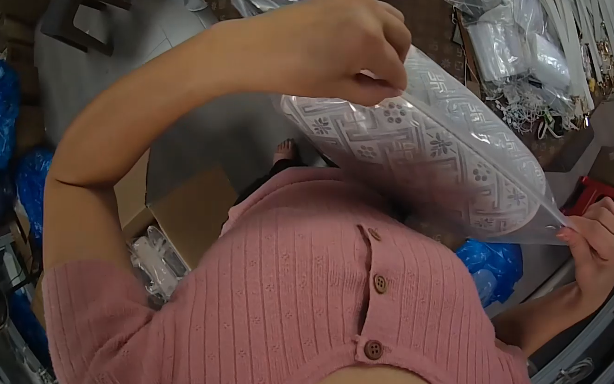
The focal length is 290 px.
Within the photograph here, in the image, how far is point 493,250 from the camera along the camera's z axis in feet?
3.360

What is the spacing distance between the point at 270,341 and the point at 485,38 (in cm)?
63.4

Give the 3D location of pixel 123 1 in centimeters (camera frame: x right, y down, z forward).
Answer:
(-118.0, -106.3, 114.9)

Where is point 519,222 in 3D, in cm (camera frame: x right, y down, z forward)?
(19.9, 3.4, 21.5)

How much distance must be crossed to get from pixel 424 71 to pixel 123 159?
0.868 ft

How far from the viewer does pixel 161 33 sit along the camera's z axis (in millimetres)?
1188

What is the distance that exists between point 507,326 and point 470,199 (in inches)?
8.50

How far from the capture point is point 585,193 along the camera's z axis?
1.101m

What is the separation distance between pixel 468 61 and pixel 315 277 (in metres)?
0.551

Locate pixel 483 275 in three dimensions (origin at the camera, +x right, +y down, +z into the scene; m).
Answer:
(0.852, 0.442, 1.172)

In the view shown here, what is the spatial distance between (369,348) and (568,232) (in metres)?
0.205

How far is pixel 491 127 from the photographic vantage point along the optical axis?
0.208m

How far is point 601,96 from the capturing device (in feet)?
1.450

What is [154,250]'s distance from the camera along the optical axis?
1.055 meters

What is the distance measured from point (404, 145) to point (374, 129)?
2.8cm

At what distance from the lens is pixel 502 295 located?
3.836 feet

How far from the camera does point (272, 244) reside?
0.583 ft

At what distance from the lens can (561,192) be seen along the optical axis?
1.227 metres
